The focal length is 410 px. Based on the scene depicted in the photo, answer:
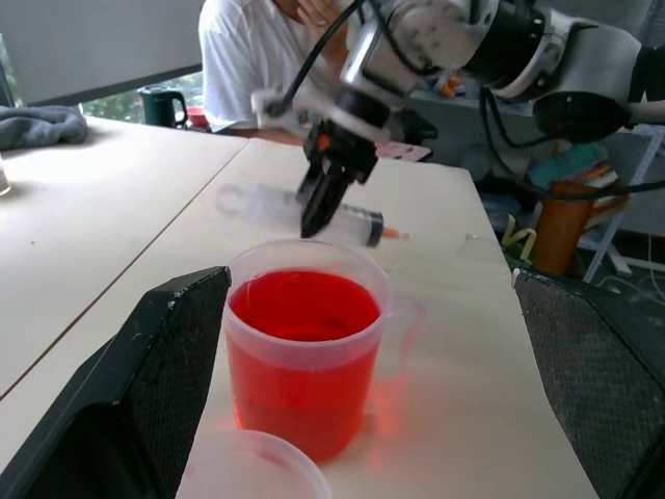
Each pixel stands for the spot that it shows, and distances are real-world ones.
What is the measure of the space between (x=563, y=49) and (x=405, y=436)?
28.7cm

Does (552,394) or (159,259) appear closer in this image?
(552,394)

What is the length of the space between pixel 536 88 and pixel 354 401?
25.3 centimetres

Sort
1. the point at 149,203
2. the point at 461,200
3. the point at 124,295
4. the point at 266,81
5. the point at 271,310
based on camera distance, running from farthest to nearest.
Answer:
the point at 266,81, the point at 461,200, the point at 149,203, the point at 124,295, the point at 271,310

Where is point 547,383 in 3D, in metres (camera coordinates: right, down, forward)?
(0.045, 0.028, 0.087)

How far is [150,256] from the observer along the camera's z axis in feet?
1.301

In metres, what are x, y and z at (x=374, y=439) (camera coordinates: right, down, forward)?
(0.026, 0.118, 0.257)

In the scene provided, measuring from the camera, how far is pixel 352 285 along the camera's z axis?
25.0 centimetres

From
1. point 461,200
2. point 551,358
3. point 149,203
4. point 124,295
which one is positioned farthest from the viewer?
point 461,200

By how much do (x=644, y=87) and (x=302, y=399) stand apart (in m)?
0.307

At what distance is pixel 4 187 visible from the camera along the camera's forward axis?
0.473 metres

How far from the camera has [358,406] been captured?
241 mm

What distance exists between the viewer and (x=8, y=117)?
1.935 feet

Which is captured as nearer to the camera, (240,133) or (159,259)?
(159,259)

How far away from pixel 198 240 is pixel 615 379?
409 mm

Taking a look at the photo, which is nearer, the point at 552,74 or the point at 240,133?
the point at 552,74

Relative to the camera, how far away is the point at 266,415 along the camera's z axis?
212 millimetres

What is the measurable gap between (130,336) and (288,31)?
994mm

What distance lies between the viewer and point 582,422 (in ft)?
0.240

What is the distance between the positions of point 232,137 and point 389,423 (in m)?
0.632

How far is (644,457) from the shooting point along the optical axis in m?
0.063

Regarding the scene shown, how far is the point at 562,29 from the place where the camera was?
28.4 centimetres

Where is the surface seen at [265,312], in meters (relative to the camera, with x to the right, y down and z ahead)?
(-0.042, 0.037, 0.253)
